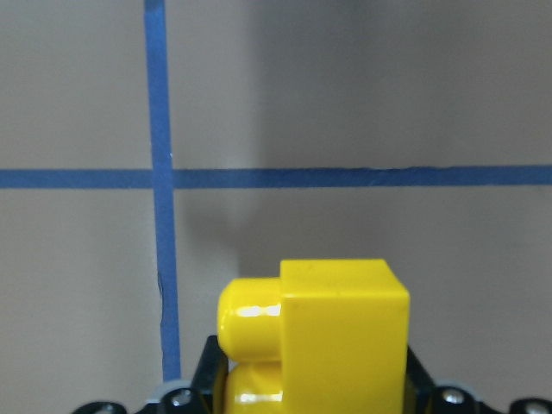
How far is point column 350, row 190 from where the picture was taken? Approximately 8.4 in.
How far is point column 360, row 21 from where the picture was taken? Approximately 7.9 in.
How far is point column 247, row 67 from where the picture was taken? Approximately 8.0 in.
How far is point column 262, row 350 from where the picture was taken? Approximately 5.2 in.
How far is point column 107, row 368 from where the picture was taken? Approximately 9.1 in.
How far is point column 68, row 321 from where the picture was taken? Approximately 8.9 in.
